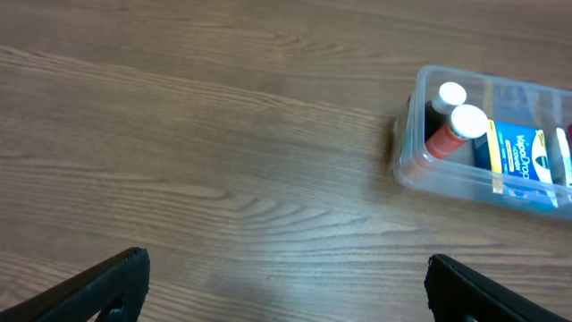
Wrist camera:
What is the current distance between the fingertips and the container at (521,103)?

about 417 millimeters

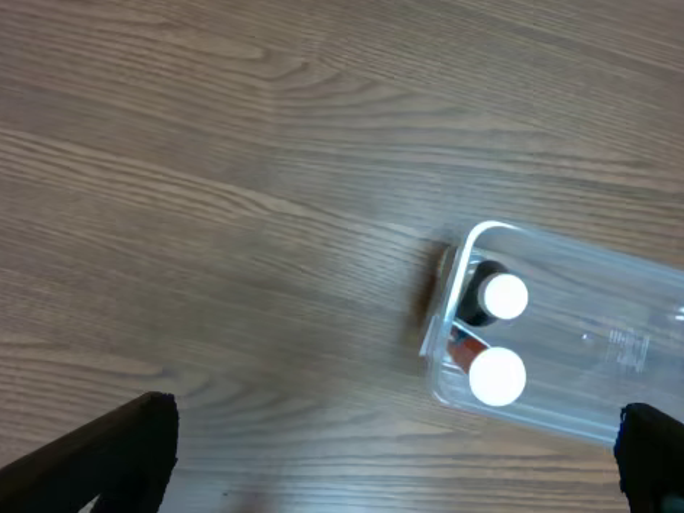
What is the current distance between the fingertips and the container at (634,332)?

about 413 millimeters

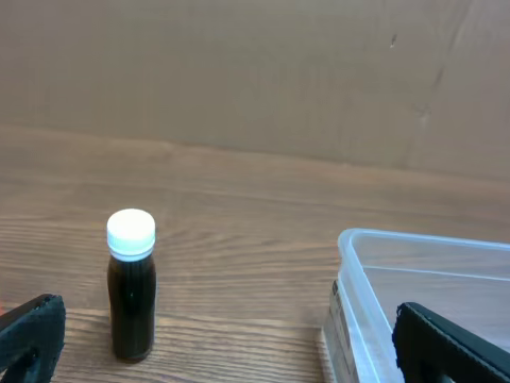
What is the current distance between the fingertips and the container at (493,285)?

about 304 millimeters

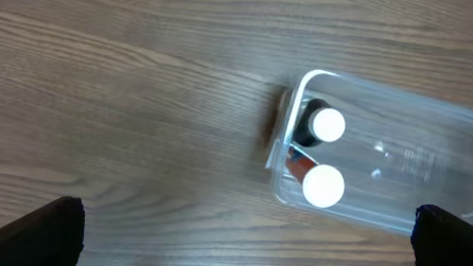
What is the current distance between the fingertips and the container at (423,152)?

about 414 millimeters

